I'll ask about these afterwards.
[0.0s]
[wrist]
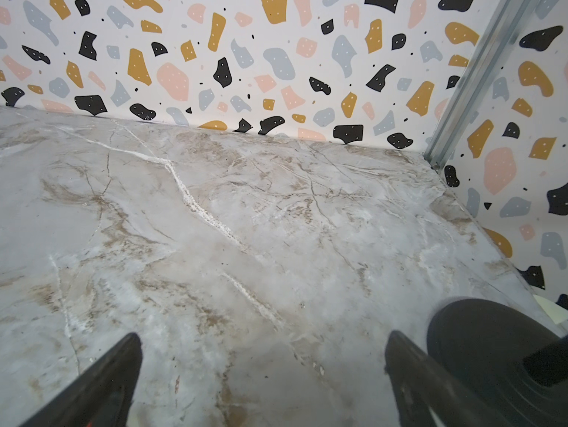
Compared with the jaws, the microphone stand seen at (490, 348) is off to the right.
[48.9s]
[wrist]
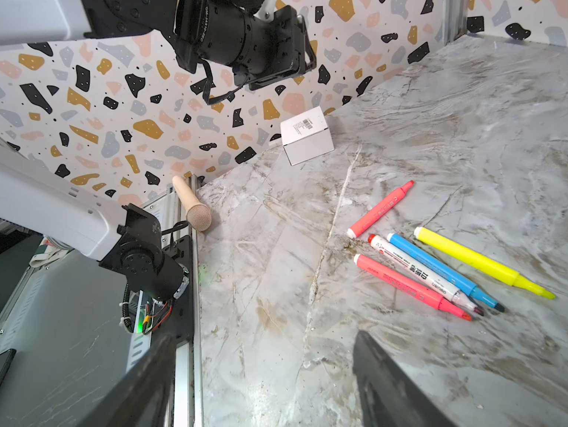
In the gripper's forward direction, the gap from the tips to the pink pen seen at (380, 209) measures 251 millimetres.
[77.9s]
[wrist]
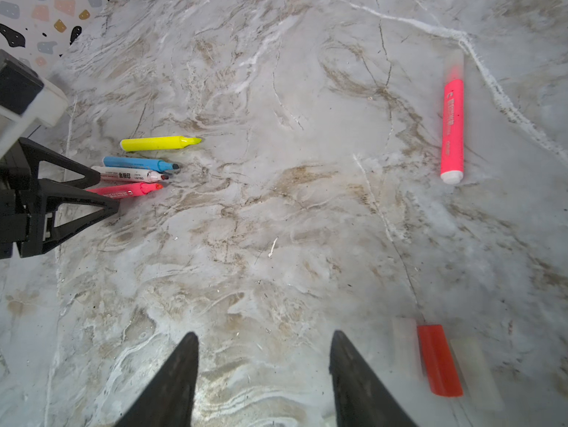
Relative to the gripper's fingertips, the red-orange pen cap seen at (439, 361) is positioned 113 millimetres to the right, 70 millimetres down and 40 millimetres forward.
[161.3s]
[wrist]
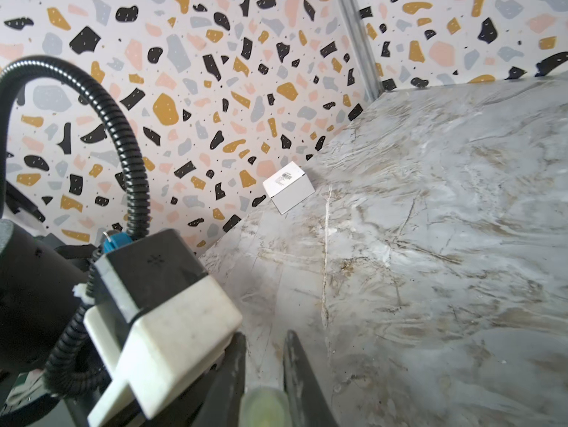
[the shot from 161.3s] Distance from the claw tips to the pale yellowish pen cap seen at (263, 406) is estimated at 32 millimetres.
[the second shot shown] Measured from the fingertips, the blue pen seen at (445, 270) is 261 millimetres away.
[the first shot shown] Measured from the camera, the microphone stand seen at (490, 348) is 185 millimetres away.
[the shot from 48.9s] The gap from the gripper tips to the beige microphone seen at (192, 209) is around 415 millimetres.
